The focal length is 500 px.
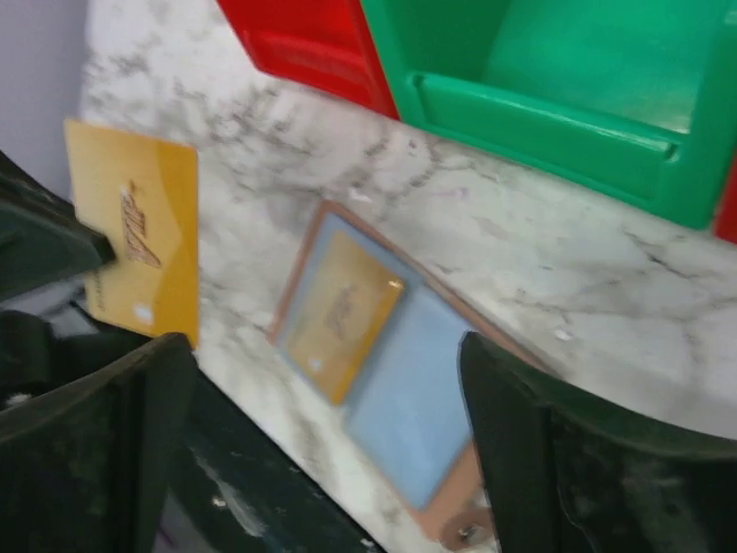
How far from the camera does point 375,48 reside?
18.9cm

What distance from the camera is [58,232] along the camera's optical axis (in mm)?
185

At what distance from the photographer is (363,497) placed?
0.924ft

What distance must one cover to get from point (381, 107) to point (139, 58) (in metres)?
0.365

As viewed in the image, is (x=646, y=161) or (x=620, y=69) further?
(x=620, y=69)

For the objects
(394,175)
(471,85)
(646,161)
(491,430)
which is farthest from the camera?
(394,175)

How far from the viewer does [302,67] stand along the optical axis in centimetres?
25.0

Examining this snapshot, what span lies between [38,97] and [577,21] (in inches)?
24.67

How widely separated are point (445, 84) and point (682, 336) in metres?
0.120

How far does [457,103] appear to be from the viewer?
181 mm

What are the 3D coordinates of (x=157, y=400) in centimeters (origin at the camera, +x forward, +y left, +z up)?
(11.8, 5.1, -3.0)

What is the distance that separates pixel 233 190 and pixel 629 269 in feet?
0.888

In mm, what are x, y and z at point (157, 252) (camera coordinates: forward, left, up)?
(185, 80, 9)

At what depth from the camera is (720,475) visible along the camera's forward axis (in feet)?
0.157

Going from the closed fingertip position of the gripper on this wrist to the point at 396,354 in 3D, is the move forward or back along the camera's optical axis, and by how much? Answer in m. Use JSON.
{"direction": "forward", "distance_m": 0.099}

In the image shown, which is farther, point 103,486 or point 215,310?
point 215,310

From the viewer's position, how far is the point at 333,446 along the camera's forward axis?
298 mm

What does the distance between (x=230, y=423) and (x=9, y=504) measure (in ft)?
1.069

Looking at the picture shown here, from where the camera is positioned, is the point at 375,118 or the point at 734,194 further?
the point at 375,118

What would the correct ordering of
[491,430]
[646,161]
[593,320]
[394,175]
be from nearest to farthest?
1. [491,430]
2. [646,161]
3. [593,320]
4. [394,175]

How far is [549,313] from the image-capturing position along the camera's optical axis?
20.6 cm

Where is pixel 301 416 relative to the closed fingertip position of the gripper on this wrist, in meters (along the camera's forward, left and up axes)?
(0.169, 0.030, -0.070)

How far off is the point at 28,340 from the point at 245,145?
0.246 metres

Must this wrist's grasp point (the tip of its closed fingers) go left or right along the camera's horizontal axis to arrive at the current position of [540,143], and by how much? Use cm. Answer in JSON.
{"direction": "right", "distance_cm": 7.0}

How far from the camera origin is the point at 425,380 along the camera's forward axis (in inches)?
9.27

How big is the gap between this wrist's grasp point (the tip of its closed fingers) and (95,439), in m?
0.071

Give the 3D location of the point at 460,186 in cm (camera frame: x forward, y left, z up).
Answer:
(23.3, -4.2, 4.2)
